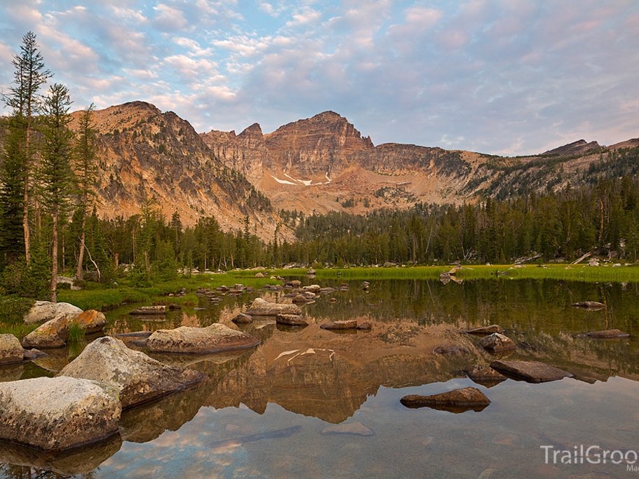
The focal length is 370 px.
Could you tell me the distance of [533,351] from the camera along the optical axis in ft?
57.4

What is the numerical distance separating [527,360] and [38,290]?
107ft

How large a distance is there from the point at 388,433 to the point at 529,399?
5293 mm

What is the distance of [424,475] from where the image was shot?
7395 mm

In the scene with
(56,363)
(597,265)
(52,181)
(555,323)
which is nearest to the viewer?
(56,363)

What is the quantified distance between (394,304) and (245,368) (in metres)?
24.7

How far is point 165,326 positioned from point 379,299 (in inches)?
980

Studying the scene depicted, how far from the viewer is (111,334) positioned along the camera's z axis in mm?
22781

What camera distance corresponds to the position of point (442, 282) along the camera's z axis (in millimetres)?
68822

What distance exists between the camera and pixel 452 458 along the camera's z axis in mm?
8030

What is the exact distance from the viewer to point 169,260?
59.0m

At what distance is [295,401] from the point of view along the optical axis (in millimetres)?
11696

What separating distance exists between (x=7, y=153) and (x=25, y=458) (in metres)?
42.2

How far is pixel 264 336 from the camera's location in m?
22.4

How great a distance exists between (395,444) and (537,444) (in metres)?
3.30

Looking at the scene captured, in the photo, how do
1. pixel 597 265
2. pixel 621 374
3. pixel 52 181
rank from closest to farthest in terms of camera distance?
pixel 621 374 < pixel 52 181 < pixel 597 265

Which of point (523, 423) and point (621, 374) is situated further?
point (621, 374)

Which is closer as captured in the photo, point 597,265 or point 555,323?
point 555,323

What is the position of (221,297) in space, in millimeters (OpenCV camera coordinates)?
(-12923, 7597, 48098)

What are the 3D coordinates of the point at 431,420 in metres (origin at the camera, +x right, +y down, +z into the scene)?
(3.06, 4.95, 10.10)

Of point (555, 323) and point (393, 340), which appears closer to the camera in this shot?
point (393, 340)

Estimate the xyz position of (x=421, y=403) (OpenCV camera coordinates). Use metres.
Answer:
(3.09, 5.01, 11.24)

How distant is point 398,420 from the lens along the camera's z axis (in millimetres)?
10111
